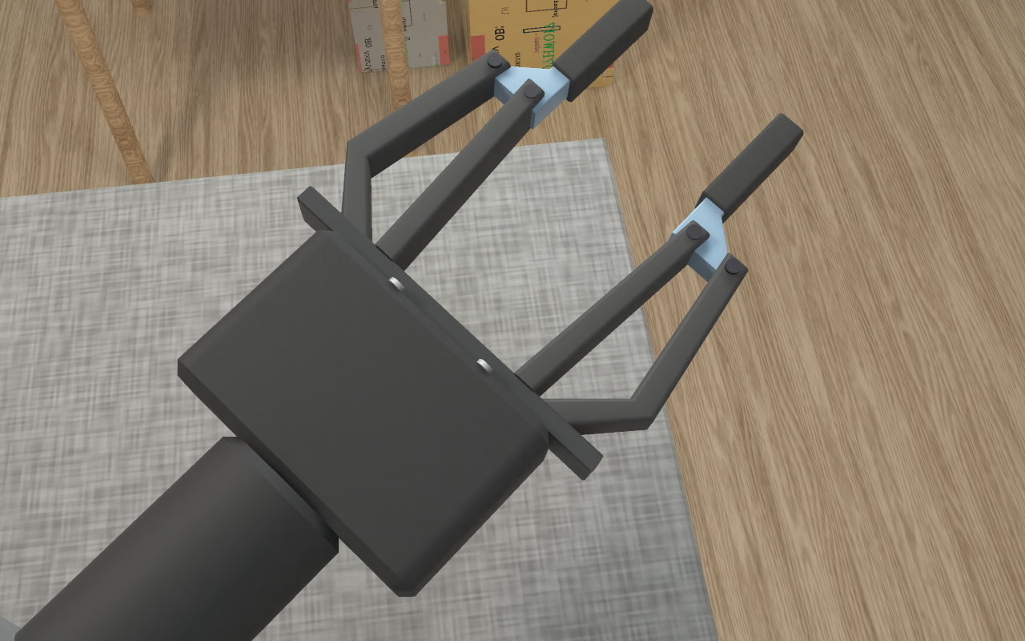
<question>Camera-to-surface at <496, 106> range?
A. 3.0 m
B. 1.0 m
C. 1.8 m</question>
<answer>C</answer>
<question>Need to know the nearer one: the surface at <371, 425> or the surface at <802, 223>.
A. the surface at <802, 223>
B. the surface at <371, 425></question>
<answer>B</answer>
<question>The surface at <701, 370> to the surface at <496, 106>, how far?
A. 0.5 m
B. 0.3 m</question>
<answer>A</answer>
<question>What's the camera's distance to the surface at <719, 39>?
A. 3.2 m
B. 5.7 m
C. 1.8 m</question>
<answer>C</answer>
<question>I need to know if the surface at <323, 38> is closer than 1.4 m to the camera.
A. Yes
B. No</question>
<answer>B</answer>
